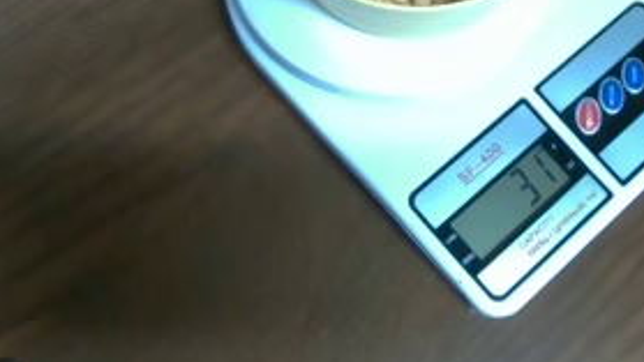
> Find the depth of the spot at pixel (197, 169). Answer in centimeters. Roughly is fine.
33
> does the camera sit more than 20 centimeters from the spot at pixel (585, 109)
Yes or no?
yes
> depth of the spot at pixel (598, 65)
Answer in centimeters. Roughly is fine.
31
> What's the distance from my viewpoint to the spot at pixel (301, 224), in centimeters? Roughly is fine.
32
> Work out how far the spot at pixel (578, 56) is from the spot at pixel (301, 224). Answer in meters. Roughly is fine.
0.14
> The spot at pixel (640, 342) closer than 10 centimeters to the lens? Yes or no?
no
